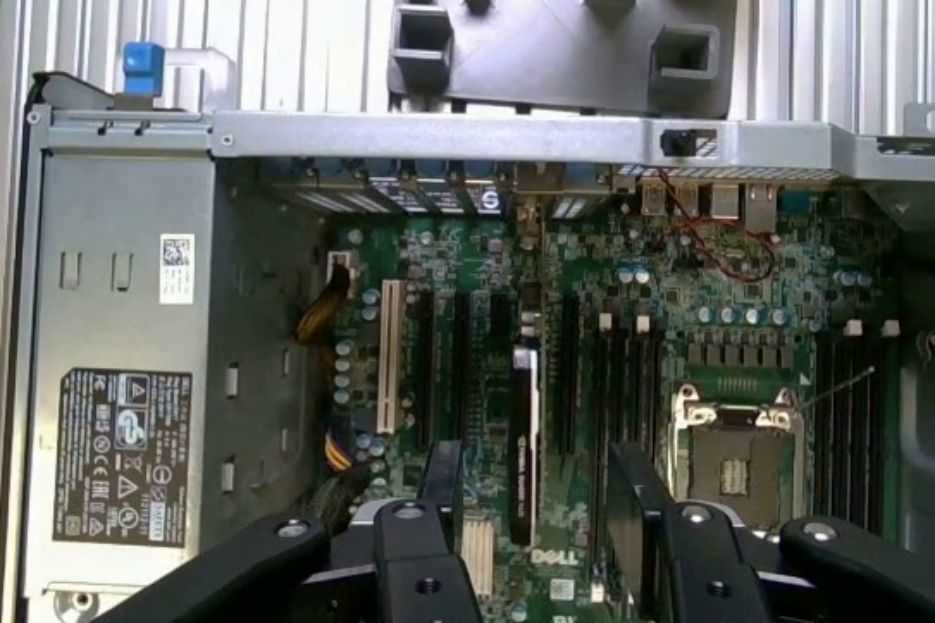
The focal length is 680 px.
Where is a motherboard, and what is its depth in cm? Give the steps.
Pixel: (662, 327)
Edges: (329, 412), (884, 412)
Span in pixels = 884 - 329 = 555 px
Physical span ≈ 31.2 cm
Distance from the camera = focal length * physical span / span in pixels = 680 * 31.2 / 555 = 38.2 cm
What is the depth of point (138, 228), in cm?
24.9
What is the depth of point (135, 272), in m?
0.248
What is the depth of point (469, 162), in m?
0.271
